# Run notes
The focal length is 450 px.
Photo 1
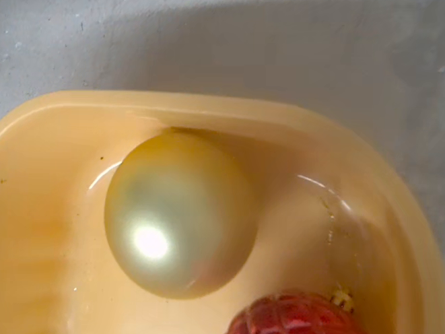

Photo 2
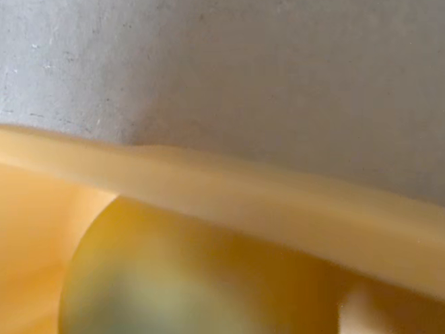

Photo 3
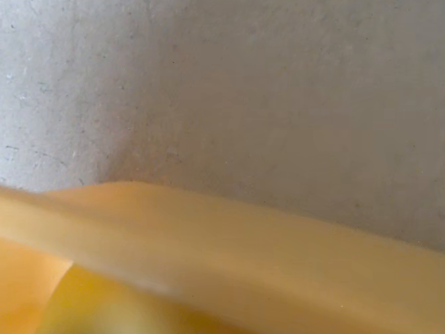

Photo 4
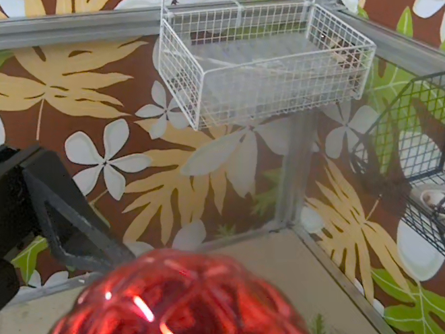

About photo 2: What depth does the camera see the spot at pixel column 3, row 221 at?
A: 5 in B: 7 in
A: 5 in
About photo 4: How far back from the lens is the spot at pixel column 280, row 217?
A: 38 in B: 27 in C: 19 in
A: 38 in
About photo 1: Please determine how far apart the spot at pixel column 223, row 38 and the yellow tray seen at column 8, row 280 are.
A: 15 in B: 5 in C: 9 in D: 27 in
B: 5 in
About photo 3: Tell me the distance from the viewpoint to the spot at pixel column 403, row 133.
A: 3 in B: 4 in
B: 4 in
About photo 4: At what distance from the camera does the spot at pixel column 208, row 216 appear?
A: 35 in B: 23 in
A: 35 in
